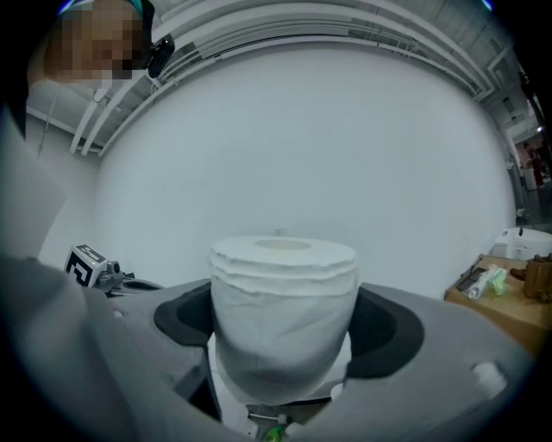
(1) What distance is the point at (216, 190) from the camera at? Tell me briefly.
Solution: Depth: 50.8 cm.
(2) Compare the depth of the point at (174, 116) and the point at (328, 167); which is closer to the camera? Tell me briefly.
Solution: That's the point at (328, 167).
(3) How far off is the point at (231, 109) from whoever took this picture? Tell me briefly.
Solution: 53.6 cm from the camera.
